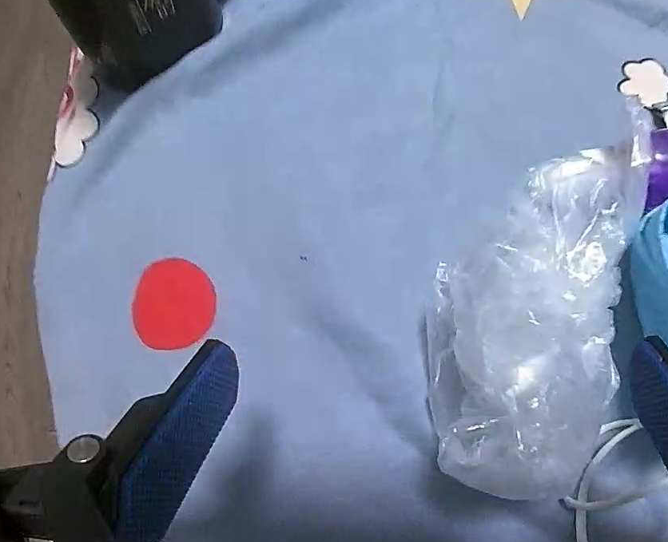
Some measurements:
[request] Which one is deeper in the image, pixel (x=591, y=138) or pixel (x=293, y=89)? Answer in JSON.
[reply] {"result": "pixel (x=293, y=89)"}
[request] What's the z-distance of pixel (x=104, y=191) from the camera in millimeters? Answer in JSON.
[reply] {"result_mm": 211}
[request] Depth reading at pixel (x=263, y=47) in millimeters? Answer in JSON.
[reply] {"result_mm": 220}
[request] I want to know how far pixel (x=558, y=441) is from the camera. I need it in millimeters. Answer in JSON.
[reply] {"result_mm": 108}
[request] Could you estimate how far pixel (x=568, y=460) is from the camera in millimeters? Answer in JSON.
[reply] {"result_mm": 108}
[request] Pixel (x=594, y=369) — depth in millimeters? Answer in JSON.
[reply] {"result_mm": 113}
